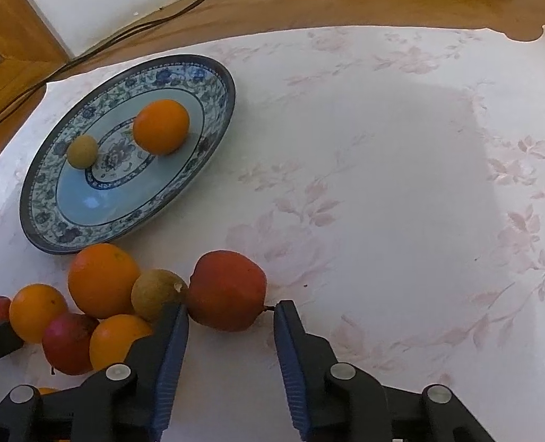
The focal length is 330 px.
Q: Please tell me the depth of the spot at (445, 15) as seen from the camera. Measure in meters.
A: Approximately 0.232 m
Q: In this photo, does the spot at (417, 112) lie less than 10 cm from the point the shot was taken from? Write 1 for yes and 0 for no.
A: 0
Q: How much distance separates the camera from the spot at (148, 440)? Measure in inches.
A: Approximately 2.4 in
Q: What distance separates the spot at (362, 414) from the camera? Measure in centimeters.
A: Approximately 6.3 cm
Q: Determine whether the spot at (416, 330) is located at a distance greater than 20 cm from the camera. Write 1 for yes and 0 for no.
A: 0
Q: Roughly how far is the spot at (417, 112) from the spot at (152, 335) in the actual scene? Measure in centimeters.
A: Approximately 17.1 cm
